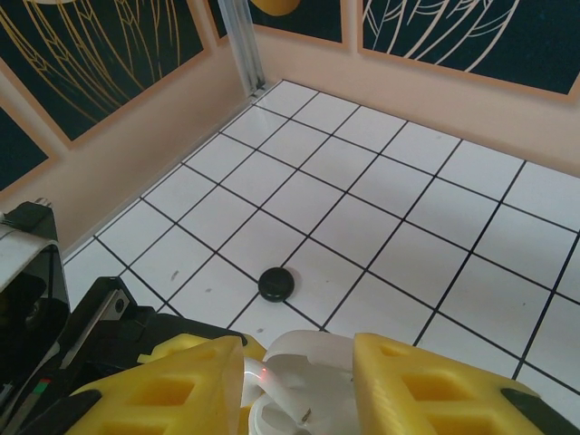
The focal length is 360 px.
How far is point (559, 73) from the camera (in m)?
0.45
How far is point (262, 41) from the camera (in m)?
0.75
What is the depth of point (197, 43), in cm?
69.1
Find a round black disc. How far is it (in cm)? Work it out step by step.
Location: (276, 281)
Endpoints: (258, 284), (294, 284)
Span in pixels = 294 - 258 = 36 px
Real span: about 4.7 cm
Depth = focal length * real span / span in pixels = 360 * 4.7 / 36 = 47.0 cm
